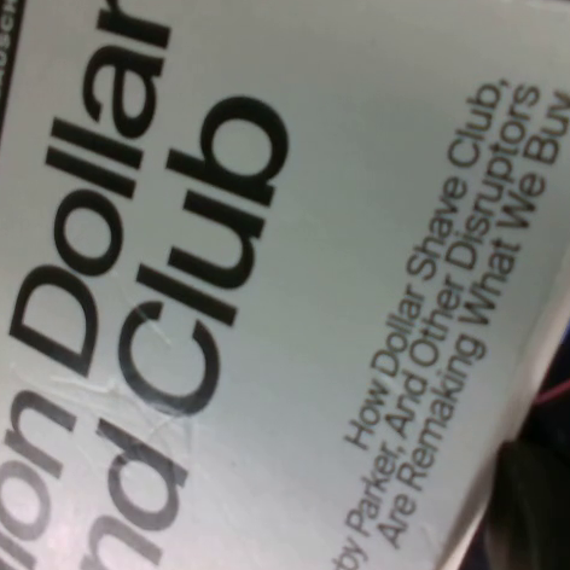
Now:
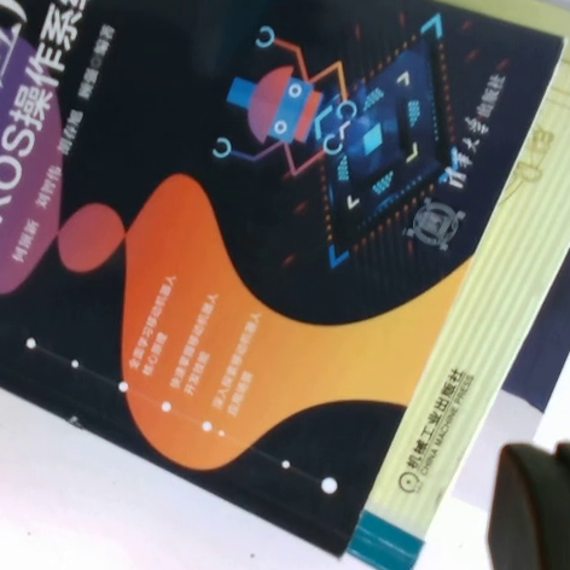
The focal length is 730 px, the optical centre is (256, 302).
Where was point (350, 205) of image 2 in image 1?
out of view
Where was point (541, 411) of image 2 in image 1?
out of view
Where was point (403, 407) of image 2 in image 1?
out of view
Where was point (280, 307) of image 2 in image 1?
out of view
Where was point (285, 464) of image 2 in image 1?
out of view
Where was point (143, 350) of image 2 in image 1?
out of view
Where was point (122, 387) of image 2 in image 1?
out of view
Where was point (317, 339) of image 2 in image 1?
out of view
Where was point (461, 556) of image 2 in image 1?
out of view
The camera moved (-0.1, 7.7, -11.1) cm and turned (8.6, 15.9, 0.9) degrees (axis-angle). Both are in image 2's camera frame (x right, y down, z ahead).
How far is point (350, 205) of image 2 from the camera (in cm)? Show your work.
Same point in image 1: out of view, so can't triangulate
Estimated depth ≈ 23.4 cm
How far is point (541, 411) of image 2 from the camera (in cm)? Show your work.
Same point in image 1: out of view, so can't triangulate
Estimated depth ≈ 28.1 cm
